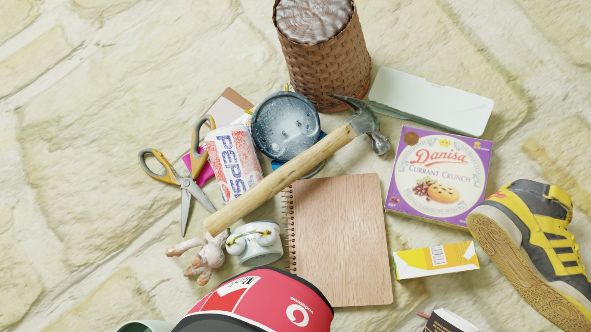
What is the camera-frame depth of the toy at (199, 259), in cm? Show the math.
Edge pixels: (165, 254), (229, 229)
Actual size parallel to the image plane ≈ 11.6 cm
Apparent size = √((229 - 165)² + (254 - 229)²) = 69 px
Focal length ≈ 420 px
Depth = focal length × actual size / apparent size = 420 × 11.6 / 69 = 70.6 cm
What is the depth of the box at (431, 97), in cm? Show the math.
Edge pixels: (370, 87), (487, 122)
Actual size parallel to the image plane ≈ 20.6 cm
Apparent size = √((487 - 370)² + (122 - 87)²) = 122 px
Depth = focal length × actual size / apparent size = 420 × 20.6 / 122 = 70.9 cm
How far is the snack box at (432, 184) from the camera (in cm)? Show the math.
Edge pixels: (393, 167), (485, 187)
Actual size parallel to the image plane ≈ 15.3 cm
Apparent size = √((485 - 393)² + (187 - 167)²) = 94 px
Depth = focal length × actual size / apparent size = 420 × 15.3 / 94 = 68.4 cm
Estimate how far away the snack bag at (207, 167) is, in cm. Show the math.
Edge pixels: (185, 164), (250, 117)
Actual size parallel to the image plane ≈ 14.7 cm
Apparent size = √((250 - 185)² + (164 - 117)²) = 80 px
Depth = focal length × actual size / apparent size = 420 × 14.7 / 80 = 77.2 cm
